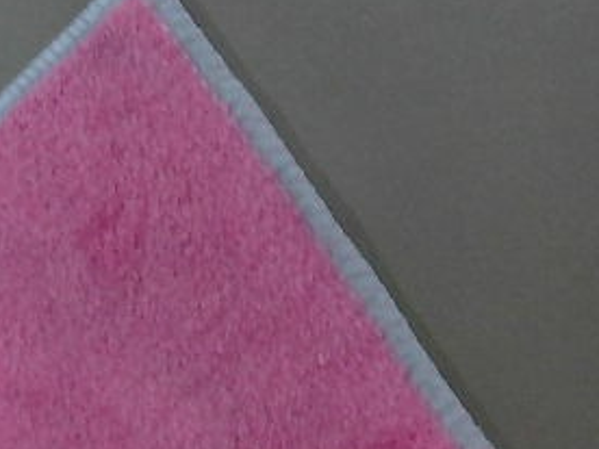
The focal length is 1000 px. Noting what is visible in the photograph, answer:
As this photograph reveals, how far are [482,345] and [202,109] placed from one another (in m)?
0.09

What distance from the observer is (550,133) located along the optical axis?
0.21 meters

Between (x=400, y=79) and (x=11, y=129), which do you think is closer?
(x=400, y=79)

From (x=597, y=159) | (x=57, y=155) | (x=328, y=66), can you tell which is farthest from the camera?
(x=57, y=155)

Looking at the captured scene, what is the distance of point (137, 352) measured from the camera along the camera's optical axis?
0.25 m

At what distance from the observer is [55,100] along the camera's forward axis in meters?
0.26

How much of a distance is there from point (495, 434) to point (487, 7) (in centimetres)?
9.2

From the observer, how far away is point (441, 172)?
0.22 metres

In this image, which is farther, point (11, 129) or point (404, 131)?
point (11, 129)

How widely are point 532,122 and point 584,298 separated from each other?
3.8 cm

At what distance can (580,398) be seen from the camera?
0.21m

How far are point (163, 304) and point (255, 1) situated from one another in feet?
0.25

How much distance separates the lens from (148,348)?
0.810 feet

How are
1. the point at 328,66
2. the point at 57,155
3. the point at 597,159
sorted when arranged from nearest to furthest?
the point at 597,159, the point at 328,66, the point at 57,155

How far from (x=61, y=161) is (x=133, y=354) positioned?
5.2 centimetres

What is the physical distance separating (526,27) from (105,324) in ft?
0.41

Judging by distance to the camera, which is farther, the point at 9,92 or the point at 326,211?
the point at 9,92

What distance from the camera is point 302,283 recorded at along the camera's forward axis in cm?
23.2

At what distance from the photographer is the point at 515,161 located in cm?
21.3

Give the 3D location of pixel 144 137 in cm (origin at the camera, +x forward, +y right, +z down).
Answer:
(24.6, -3.8, -2.1)

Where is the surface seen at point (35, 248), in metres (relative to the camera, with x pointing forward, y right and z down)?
(0.258, -0.068, 0.006)

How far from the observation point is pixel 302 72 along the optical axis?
23.1cm

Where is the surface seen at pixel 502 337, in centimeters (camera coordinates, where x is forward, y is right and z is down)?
(21.6, 4.3, 2.4)
